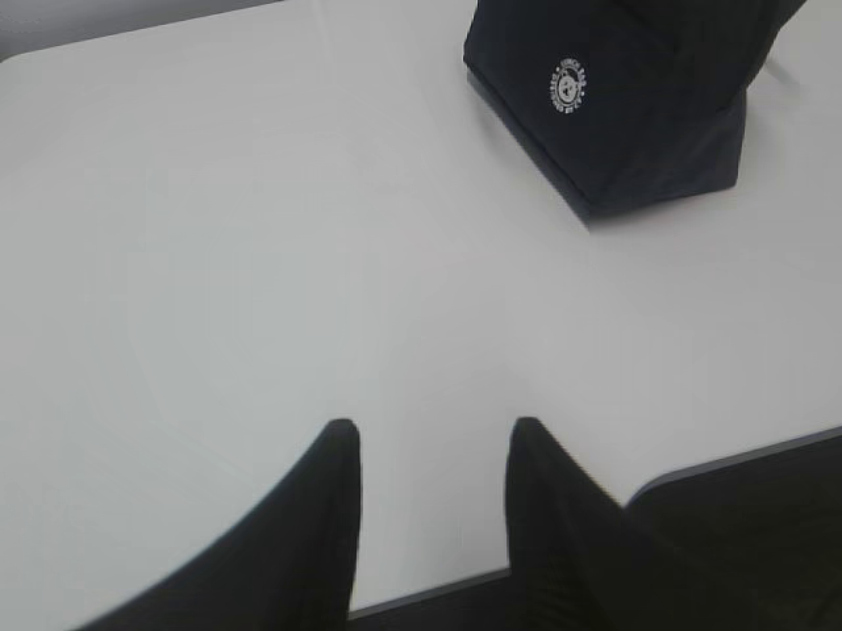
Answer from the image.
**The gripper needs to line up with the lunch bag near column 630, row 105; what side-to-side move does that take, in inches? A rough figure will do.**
5 inches to the right, roughly.

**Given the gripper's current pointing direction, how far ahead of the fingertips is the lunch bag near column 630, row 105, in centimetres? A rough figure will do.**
Approximately 30 centimetres.

